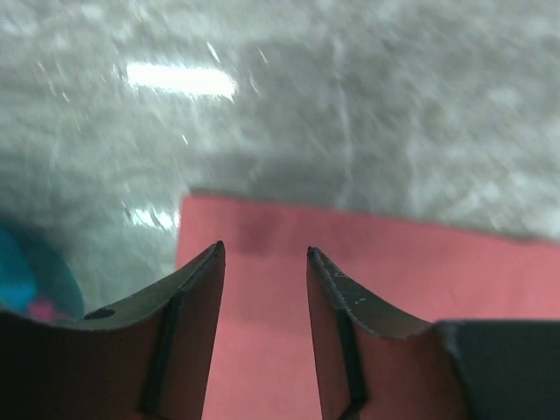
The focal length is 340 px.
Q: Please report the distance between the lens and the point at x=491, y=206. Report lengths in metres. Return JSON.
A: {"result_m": 0.179}
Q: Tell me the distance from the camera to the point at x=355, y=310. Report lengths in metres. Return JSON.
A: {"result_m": 0.080}
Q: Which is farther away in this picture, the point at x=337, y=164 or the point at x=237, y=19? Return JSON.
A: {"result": "point at x=337, y=164"}
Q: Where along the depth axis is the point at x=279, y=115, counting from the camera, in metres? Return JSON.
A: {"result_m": 0.159}
